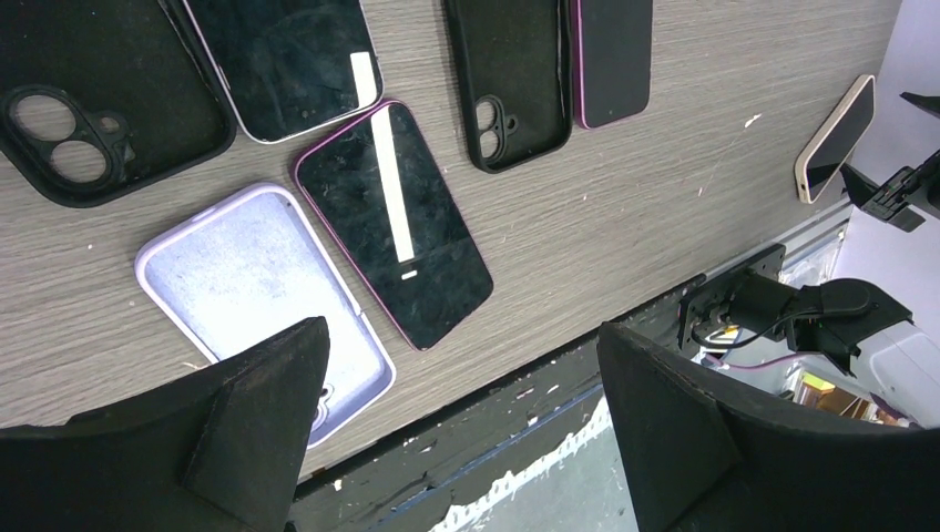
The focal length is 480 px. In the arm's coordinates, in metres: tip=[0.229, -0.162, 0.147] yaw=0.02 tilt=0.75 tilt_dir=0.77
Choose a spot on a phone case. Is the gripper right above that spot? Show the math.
Phone case: pixel (510, 39)
Going straight down, the gripper lands at: (323, 226)
Error right in the picture ≈ 0.116 m
Error up in the picture ≈ 0.092 m
Picture right, in the arm's axes = (cos(yaw), sin(yaw)) = (cos(0.02), sin(0.02)) = (1.000, 0.020)
Picture up, in the arm's axes = (-sin(yaw), cos(yaw)) = (-0.020, 1.000)
Move = error right × picture right + error up × picture up = 0.116 × (1.000, 0.020) + 0.092 × (-0.020, 1.000) = (0.114, 0.094) m
New position = tip + move = (0.229, -0.162) + (0.114, 0.094) = (0.343, -0.068) m
Distance to move = √(0.114² + 0.094²) = 0.148 m
Lined up (within 0.02 m)? 0.148 ≥ 0.02, so no
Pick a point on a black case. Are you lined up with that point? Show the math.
Black case: pixel (95, 54)
Going straight down, the gripper lands at: (323, 226)
Error right in the picture ≈ -0.077 m
Error up in the picture ≈ 0.081 m
Picture right, in the arm's axes = (cos(yaw), sin(yaw)) = (cos(0.02), sin(0.02)) = (1.000, 0.020)
Picture up, in the arm's axes = (-sin(yaw), cos(yaw)) = (-0.020, 1.000)
Move = error right × picture right + error up × picture up = -0.077 × (1.000, 0.020) + 0.081 × (-0.020, 1.000) = (-0.079, 0.079) m
New position = tip + move = (0.229, -0.162) + (-0.079, 0.079) = (0.150, -0.083) m
Distance to move = √((-0.079)² + 0.079²) = 0.112 m
Lined up (within 0.02 m)? 0.112 ≥ 0.02, so no
